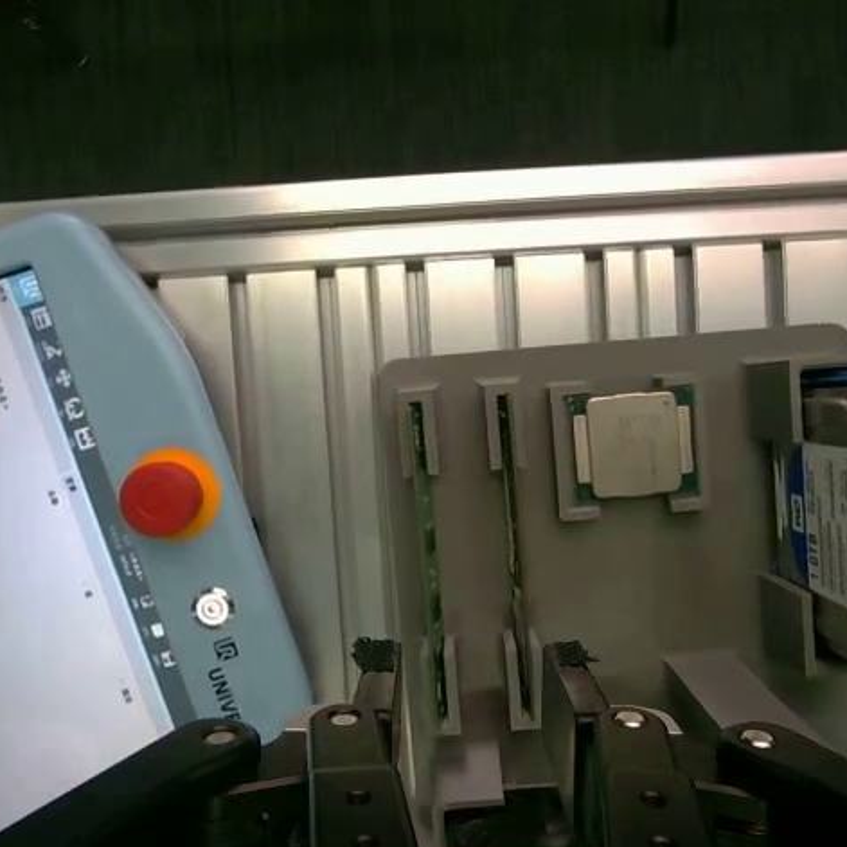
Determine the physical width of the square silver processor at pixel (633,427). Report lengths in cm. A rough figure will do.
4 cm
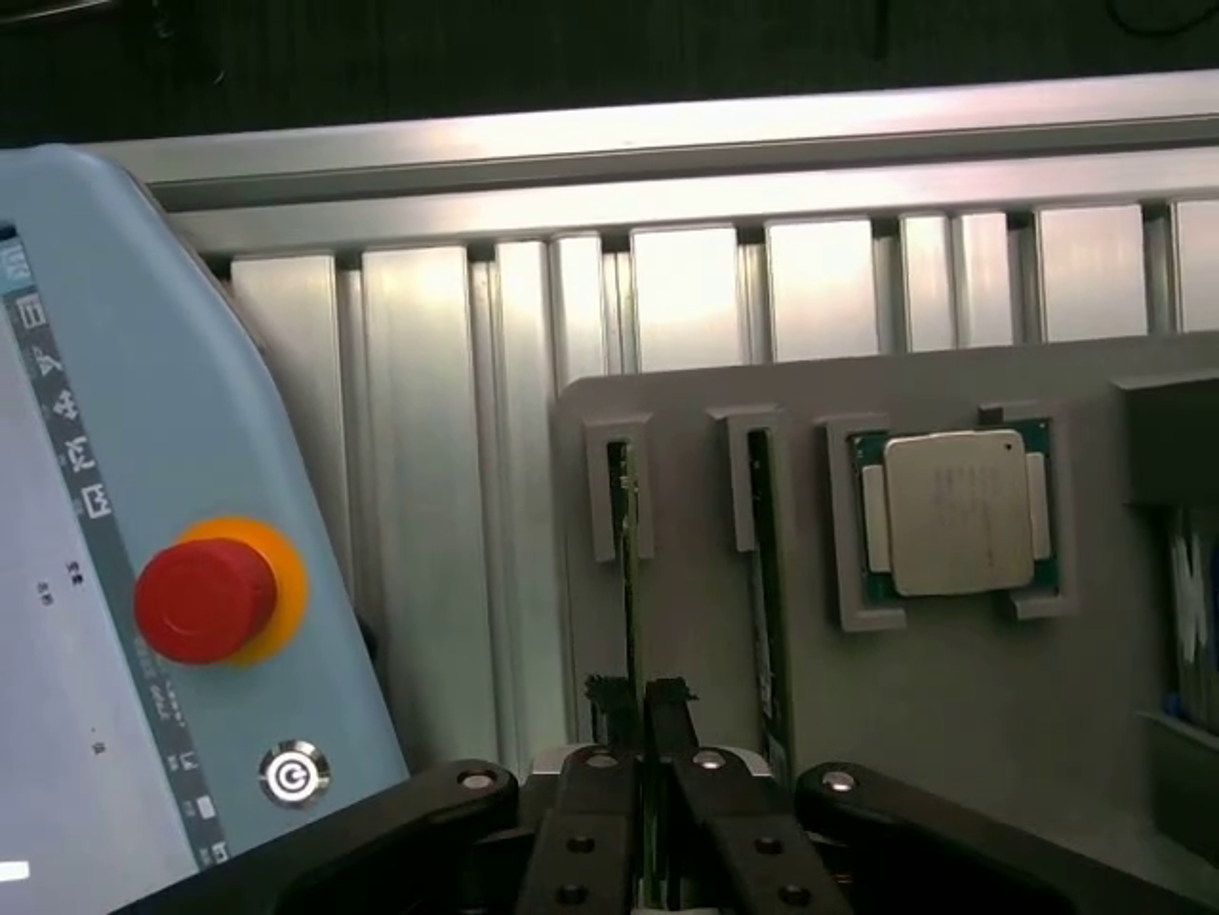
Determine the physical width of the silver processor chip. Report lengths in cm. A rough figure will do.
4 cm
